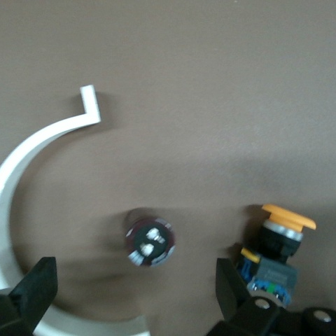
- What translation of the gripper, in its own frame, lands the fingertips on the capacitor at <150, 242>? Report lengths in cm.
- Along the gripper's own axes, the capacitor at <150, 242> is offset from the fingertips by 0.8 centimeters right, 2.1 centimeters up and 0.4 centimeters back.
